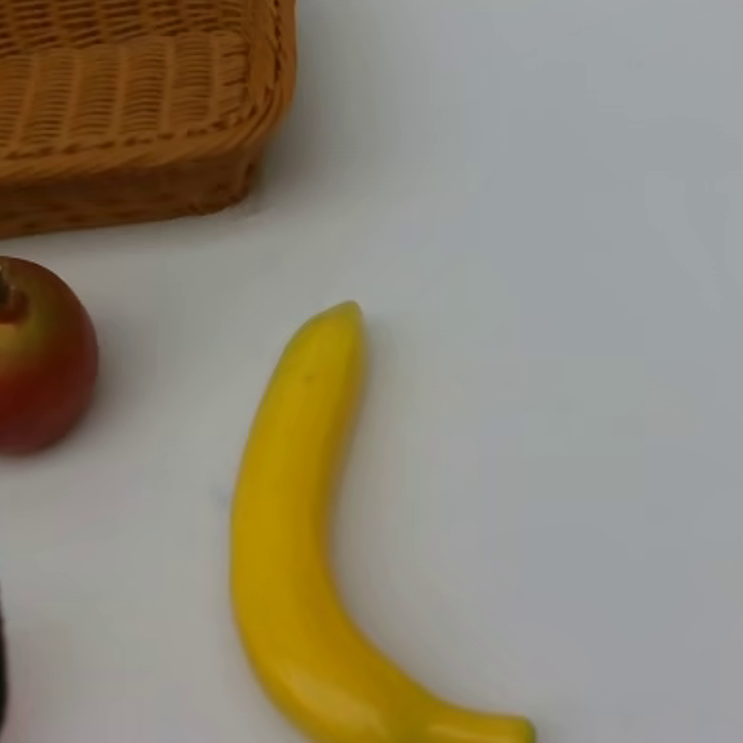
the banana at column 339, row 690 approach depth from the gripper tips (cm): 18
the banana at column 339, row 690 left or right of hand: left
